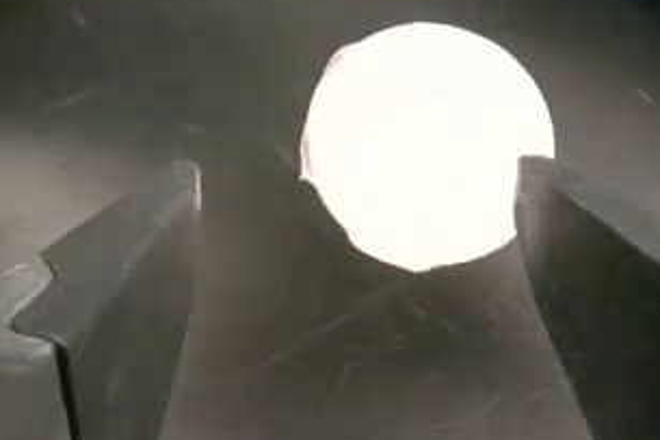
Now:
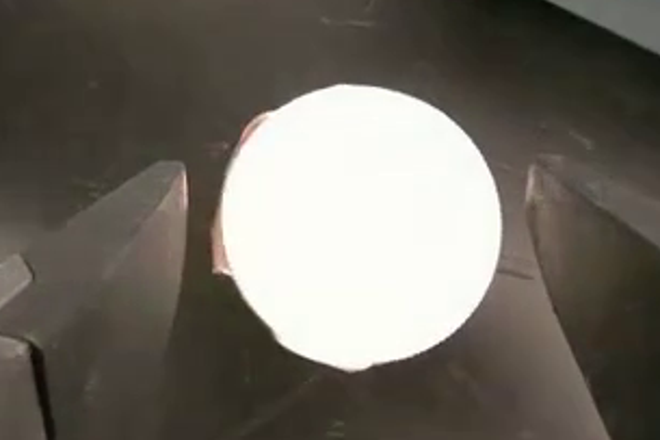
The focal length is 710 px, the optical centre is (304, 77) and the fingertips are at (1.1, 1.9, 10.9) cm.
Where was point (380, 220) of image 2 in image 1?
[445, 139]
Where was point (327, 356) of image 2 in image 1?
[393, 259]
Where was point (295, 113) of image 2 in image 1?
[373, 44]
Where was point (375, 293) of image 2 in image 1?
[437, 203]
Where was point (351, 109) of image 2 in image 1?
[424, 49]
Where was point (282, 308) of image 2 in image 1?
[355, 212]
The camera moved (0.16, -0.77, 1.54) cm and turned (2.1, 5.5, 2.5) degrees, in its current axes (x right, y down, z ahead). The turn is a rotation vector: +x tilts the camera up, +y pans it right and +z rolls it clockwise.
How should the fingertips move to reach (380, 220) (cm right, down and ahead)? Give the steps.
Match in image 1: (445, 139)
Lens distortion: small
Corrected for the turn = (445, 139) rotated by (-2.1, -5.5, -2.5) degrees = (379, 160)
Disparity in y = 160 - 220 = -60 px
Pixels from centre = 160 - 77 = 83 px
Depth = (focal length * move down - pixels from centre * move ahead) / disparity = (710 * (-0.77) - 83 * 1.54) / (-60) = (-546.7 - 127.82) / (-60) = -674.52 / (-60) = 11.2 cm
Right of the camera = (x - centre x) * depth / focal length = (380 - 304) * 11.2 / 710 = 1.2 cm
Down from the camera = (y - centre y) * depth / focal length = (220 - 77) * 11.2 / 710 = 2.3 cm
Offset = (right, down, depth) - fingertips = (1.2, 2.3, 11.2) - (1.1, 1.9, 10.9) = (0.1, 0.4, 0.3) cm
Would the fingertips close on that exact spot? yes
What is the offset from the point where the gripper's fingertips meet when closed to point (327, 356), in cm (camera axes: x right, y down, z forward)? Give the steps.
Match in image 1: (393, 259)
Lens distortion: small
Corrected for the turn = (393, 259) rotated by (-2.1, -5.5, -2.5) degrees = (333, 283)
Disparity in y = 283 - 356 = -73 px
Pixels from centre = 283 - 77 = 206 px
Depth = (focal length * move down - pixels from centre * move ahead) / disparity = (710 * (-0.77) - 206 * 1.54) / (-73) = (-546.7 - 317.24) / (-73) = -863.94 / (-73) = 11.8 cm
Right of the camera = (x - centre x) * depth / focal length = (327 - 304) * 11.8 / 710 = 0.4 cm
Down from the camera = (y - centre y) * depth / focal length = (356 - 77) * 11.8 / 710 = 4.6 cm
Offset = (right, down, depth) - fingertips = (0.4, 4.6, 11.8) - (1.1, 1.9, 10.9) = (-0.7, 2.7, 0.9) cm
Would the fingertips close on that exact spot? no
